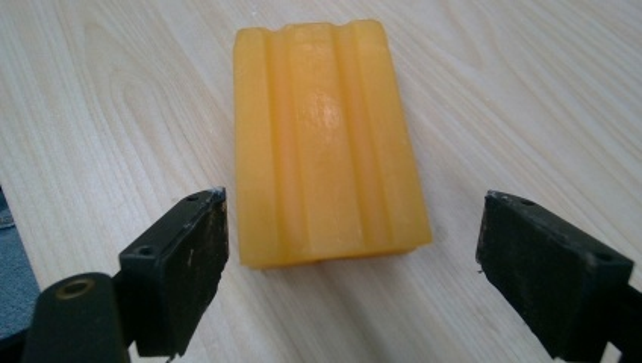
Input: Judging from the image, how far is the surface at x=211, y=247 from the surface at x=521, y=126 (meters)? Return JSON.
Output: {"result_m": 0.162}
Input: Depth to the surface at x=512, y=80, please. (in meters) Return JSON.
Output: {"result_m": 0.177}
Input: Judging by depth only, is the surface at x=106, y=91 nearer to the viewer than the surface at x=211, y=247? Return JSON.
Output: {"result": false}
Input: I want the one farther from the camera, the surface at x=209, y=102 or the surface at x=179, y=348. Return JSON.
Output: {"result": "surface at x=209, y=102"}
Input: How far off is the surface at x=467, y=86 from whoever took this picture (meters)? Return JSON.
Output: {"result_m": 0.175}
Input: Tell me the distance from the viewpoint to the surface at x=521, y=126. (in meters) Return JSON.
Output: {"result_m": 0.168}
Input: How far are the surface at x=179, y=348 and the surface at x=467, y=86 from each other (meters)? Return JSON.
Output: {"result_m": 0.175}
